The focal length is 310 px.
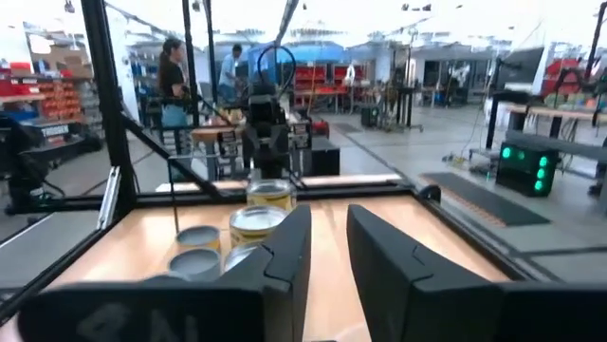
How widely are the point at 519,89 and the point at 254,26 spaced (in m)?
3.19

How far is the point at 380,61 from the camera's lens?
472.0 centimetres

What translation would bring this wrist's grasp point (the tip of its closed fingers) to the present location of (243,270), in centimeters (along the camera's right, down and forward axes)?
(-2.3, 0.2, -4.7)

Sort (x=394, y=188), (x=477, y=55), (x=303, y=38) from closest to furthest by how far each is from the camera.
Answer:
(x=394, y=188) → (x=303, y=38) → (x=477, y=55)

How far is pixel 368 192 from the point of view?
82.1 centimetres

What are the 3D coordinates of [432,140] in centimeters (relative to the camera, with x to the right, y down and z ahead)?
(188.8, -44.8, 460.1)

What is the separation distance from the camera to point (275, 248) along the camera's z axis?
0.07 metres

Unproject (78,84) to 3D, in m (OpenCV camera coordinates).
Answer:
(-2.392, -0.899, 3.178)

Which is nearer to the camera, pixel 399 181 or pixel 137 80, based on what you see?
pixel 399 181

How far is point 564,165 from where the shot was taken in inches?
142.92

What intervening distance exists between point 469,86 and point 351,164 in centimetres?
265.0

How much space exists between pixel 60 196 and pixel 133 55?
3467 millimetres

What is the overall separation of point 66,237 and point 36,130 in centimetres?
35.4

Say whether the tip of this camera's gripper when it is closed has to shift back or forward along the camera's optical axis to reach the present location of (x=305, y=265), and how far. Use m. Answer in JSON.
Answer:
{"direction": "back", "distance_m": 0.029}

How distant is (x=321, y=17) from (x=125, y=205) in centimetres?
406.4

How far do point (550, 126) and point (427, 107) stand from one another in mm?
1984

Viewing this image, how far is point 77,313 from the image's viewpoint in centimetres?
3.4

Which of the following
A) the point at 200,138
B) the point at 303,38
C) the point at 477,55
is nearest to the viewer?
the point at 200,138

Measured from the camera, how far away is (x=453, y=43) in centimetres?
443.4

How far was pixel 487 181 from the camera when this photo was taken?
137.98 inches

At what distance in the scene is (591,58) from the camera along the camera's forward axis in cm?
307.9

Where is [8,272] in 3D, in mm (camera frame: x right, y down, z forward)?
(-501, 171, 510)

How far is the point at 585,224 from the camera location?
8.162ft

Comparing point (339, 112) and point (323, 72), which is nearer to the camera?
point (323, 72)

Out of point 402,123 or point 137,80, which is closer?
point 137,80

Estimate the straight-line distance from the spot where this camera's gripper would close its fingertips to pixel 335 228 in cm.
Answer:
54.2

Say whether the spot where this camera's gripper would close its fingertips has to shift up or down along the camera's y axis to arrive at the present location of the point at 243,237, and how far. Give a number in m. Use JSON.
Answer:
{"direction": "down", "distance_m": 0.055}
